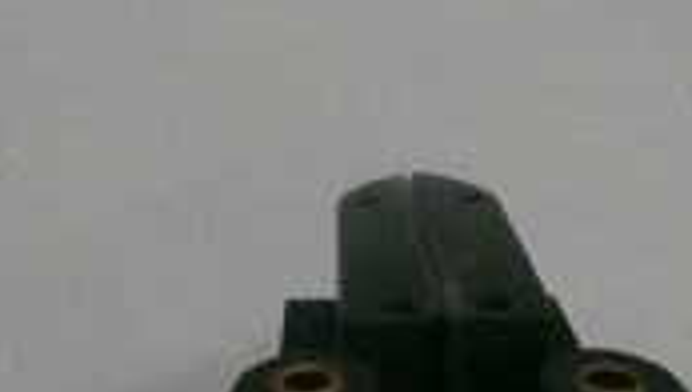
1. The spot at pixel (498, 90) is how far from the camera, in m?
It's 0.189 metres away.
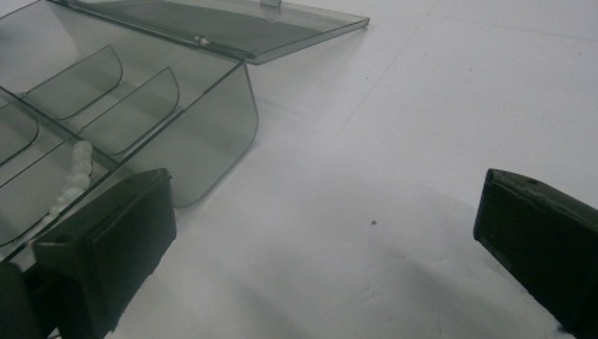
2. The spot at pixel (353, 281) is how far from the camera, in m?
It's 0.111 metres away.
